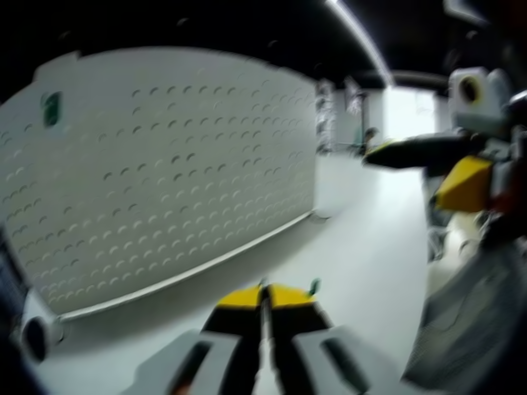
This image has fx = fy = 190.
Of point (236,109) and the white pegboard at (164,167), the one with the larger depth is point (236,109).
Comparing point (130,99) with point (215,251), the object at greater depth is point (215,251).
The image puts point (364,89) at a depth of 434.0 centimeters.
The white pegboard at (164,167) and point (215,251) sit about 17.8 centimeters from each other.
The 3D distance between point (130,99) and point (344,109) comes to 559.5 centimeters.
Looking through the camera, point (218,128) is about 27.2 centimeters away.
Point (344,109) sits 453.4 centimeters from the camera.
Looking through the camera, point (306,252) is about 36.1 centimeters away.
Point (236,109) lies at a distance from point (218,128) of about 4.7 centimeters.
